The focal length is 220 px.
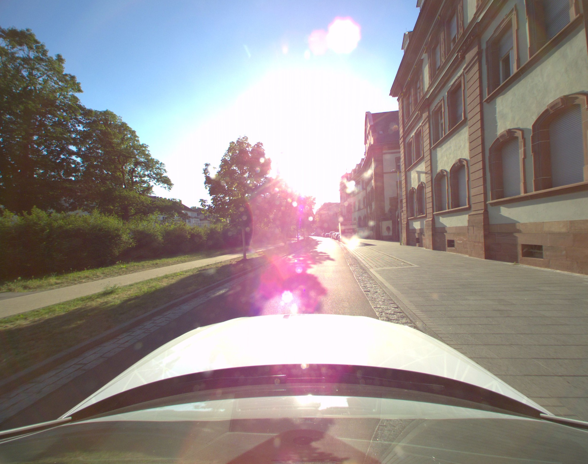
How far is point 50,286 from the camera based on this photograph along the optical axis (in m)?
7.17

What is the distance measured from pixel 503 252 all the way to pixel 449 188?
5.26 metres

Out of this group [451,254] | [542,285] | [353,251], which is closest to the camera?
[542,285]

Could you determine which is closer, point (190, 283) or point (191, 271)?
point (190, 283)

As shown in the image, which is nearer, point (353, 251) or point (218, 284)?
point (218, 284)

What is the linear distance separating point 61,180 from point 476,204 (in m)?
49.8

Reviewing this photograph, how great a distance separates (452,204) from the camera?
12381 mm

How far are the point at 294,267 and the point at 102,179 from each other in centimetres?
3719

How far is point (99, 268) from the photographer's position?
9.94 m

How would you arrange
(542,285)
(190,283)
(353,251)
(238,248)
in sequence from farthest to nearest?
(238,248)
(353,251)
(190,283)
(542,285)

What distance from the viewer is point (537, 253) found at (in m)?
7.61

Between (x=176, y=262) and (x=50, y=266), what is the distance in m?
4.84

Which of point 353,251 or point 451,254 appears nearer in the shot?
point 451,254

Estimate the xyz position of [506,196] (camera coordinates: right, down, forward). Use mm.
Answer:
(8406, -1356, 8877)

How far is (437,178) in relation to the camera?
14.2 metres

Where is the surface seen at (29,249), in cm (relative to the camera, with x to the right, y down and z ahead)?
(-995, 69, 814)

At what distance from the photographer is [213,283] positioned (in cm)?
697

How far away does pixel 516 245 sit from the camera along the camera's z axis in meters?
8.08

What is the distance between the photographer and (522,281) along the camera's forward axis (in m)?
5.49

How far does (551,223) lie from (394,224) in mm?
24217

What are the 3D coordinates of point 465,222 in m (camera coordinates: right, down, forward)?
(8.63, -0.41, 11.34)

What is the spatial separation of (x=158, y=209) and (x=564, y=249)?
4894 centimetres

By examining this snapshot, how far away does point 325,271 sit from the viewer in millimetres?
8720
